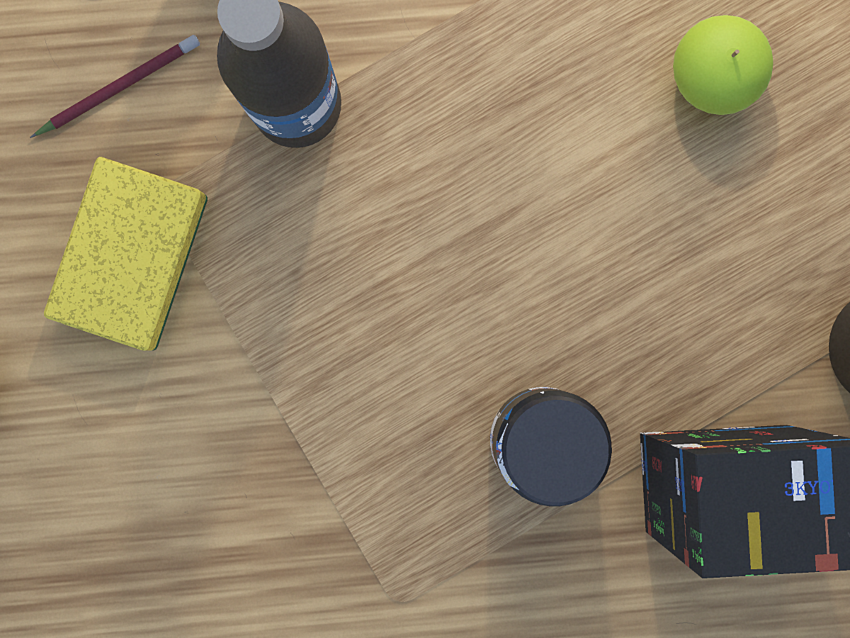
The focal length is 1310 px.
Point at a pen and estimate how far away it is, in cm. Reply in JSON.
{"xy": [119, 85], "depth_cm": 85.5}
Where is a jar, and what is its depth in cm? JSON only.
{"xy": [550, 446], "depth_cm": 75.6}
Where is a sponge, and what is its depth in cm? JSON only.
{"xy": [125, 254], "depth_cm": 82.9}
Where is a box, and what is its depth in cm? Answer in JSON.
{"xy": [749, 499], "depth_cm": 68.0}
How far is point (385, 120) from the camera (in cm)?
86.1
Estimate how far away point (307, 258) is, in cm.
85.9
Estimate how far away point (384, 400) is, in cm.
85.7
